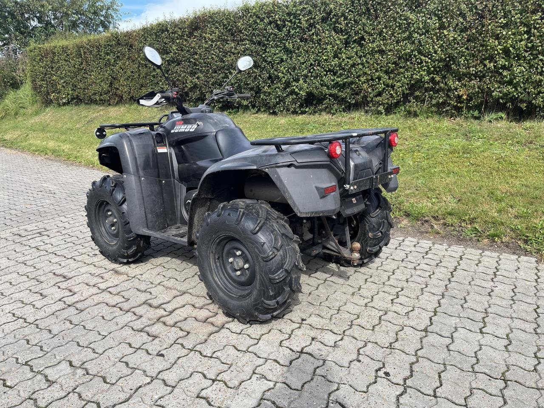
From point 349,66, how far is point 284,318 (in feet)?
24.2

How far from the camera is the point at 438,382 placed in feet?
8.54

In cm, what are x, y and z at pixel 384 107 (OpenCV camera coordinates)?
(235, -201, 938)

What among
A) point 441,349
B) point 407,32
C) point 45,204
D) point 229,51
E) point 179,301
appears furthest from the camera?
point 229,51

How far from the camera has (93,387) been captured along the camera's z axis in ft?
8.61

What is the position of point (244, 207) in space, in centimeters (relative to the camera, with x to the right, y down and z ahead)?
(-19, 2, 309)

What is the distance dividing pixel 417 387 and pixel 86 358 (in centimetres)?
206

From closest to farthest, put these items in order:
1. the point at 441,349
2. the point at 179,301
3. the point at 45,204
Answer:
the point at 441,349 → the point at 179,301 → the point at 45,204

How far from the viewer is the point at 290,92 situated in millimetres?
10609

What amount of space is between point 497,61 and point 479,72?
36 centimetres

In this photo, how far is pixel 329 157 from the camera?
118 inches

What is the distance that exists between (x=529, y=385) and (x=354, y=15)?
27.1 ft

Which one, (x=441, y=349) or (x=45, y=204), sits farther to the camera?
(x=45, y=204)

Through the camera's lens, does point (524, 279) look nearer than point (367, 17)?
Yes

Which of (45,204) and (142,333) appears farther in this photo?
(45,204)

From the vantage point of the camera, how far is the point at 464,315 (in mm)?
3346

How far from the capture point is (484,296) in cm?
362

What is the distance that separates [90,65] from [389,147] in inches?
589

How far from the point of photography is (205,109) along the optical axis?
4273 millimetres

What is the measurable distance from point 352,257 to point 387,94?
6.52 metres

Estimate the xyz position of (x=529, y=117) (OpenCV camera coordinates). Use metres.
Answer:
(4.58, -1.53, 8.01)

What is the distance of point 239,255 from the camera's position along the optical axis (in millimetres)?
3197

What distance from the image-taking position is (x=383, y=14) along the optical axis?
347 inches
